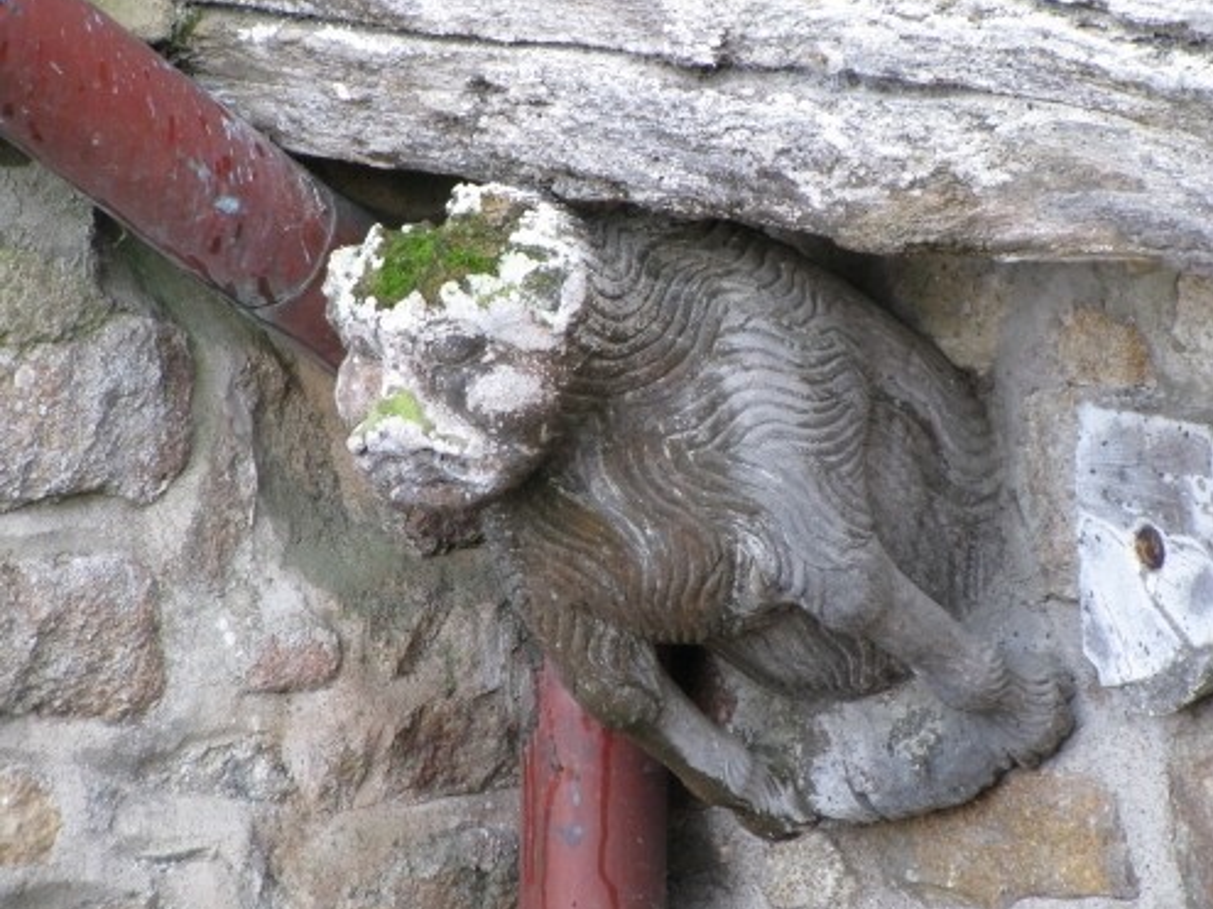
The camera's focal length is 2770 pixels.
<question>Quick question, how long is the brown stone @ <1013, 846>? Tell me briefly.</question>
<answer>Around 0.16 m, longest side.</answer>
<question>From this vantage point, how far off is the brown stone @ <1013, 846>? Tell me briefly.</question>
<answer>Somewhere near 1.70 m.</answer>
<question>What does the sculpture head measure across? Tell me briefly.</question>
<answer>Just about 0.13 m.</answer>
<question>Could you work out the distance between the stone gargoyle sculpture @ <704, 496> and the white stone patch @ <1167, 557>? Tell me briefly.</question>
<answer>~0.26 m</answer>
